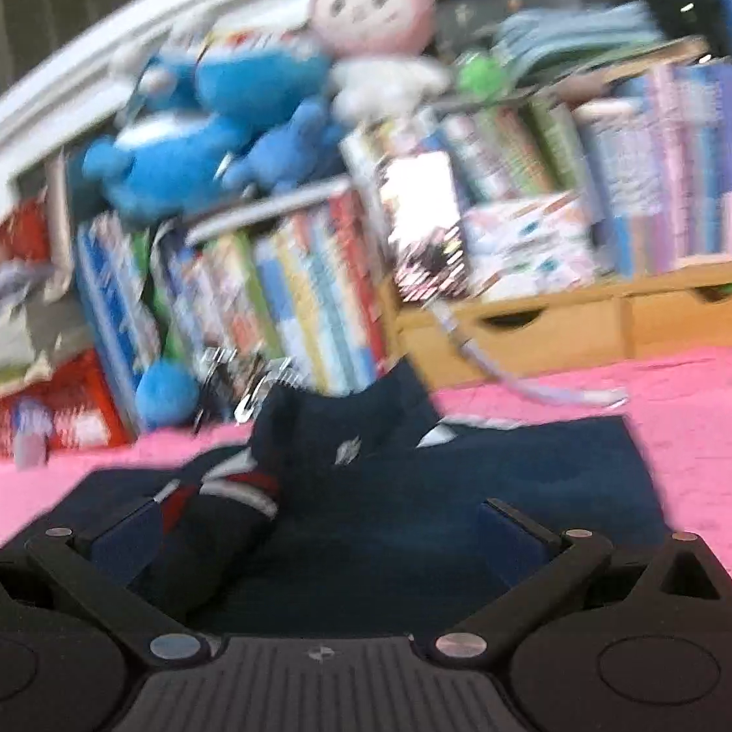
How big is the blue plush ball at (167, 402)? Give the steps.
Actual size ≈ 7.4 cm
Opposite edges: (167, 360), (167, 426)
Size in the image = 426 - 360 = 66 px
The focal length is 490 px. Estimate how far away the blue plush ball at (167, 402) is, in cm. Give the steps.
Depth = focal length × actual size / size in the image = 490 × 7.4 / 66 = 54.9 cm
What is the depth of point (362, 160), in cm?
48.4
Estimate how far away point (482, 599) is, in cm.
23.3
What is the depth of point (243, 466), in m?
0.417
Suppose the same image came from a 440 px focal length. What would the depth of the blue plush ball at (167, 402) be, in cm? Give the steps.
Depth = focal length × actual size / size in the image = 440 × 7.4 / 66 = 49.3 cm
